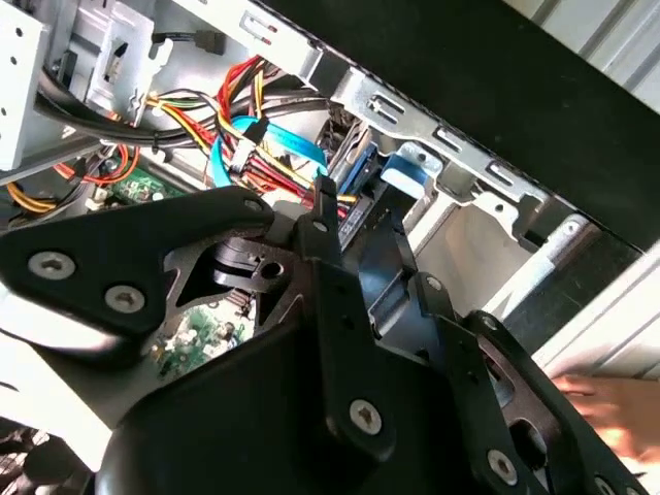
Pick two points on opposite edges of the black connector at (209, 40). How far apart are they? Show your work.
Real size ≈ 2.1 cm
Opposite edges: (194, 37), (225, 45)
Size in the image = sqrt((225 - 194)^2 + (45 - 37)^2) = 32 px
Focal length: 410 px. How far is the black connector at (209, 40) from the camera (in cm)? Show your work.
Depth = focal length * real size / size in the image = 410 * 2.1 / 32 = 26.9 cm
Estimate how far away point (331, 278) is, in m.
0.093
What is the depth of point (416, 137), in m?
0.137
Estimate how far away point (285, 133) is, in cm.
19.4
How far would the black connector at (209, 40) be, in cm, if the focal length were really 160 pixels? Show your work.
Depth = focal length * real size / size in the image = 160 * 2.1 / 32 = 10.5 cm
